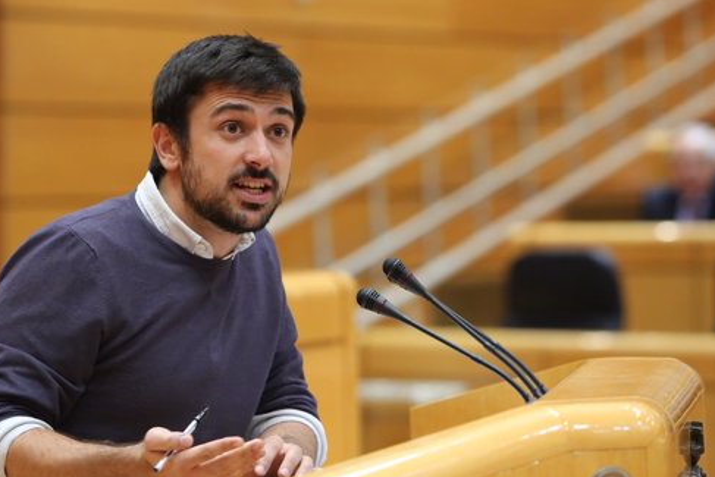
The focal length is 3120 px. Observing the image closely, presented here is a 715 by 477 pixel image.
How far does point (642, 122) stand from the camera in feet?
52.2

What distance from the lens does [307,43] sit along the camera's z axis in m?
13.3

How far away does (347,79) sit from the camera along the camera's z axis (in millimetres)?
13690

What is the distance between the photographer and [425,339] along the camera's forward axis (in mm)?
9726

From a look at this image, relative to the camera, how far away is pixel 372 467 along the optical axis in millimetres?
2944

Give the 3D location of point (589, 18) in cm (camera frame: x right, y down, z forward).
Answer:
(117, -111, 1577)

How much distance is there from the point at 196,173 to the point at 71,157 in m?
8.12

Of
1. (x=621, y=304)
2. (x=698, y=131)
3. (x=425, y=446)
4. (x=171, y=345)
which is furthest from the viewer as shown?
(x=698, y=131)

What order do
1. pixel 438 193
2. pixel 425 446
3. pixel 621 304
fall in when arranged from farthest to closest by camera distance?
pixel 438 193
pixel 621 304
pixel 425 446

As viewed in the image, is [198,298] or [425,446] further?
[198,298]

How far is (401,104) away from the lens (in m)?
14.1

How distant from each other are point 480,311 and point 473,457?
1052cm

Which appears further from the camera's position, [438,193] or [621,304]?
[438,193]

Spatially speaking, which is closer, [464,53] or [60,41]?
[60,41]

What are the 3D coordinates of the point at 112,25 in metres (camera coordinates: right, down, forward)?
(-0.93, -0.81, 11.89)

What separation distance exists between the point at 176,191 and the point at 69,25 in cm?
790

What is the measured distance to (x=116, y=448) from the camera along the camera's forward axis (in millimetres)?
3311

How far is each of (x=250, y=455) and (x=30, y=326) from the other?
18.9 inches

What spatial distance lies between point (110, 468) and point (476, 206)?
1134 cm

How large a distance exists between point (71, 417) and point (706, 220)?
27.0ft

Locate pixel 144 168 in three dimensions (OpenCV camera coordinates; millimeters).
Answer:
(-824, -273, 12081)

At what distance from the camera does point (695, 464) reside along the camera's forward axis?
3.64 metres

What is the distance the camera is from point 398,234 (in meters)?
12.9
